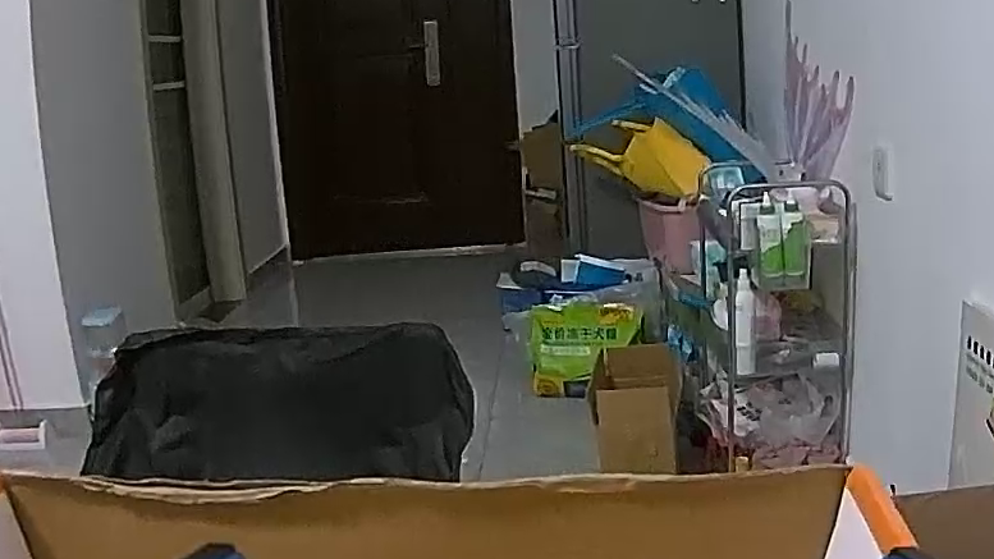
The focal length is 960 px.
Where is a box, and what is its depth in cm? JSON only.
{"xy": [637, 385], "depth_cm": 200.9}
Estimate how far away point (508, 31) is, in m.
4.386
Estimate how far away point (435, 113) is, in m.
4.487
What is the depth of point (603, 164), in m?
2.536
